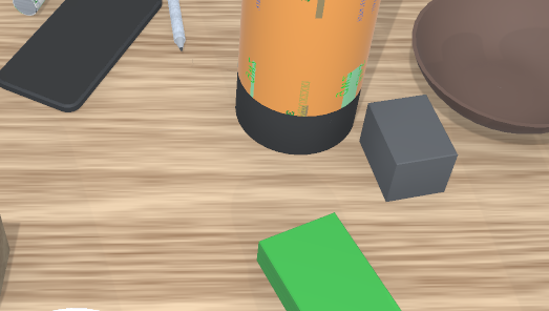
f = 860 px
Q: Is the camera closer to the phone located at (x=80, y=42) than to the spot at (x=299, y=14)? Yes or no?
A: No.
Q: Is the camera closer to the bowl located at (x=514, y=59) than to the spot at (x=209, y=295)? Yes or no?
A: No.
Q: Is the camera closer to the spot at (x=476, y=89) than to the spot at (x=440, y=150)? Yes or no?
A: No.
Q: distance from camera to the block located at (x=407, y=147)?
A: 564mm.
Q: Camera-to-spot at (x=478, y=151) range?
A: 622mm.
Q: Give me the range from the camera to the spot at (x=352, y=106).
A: 596mm.
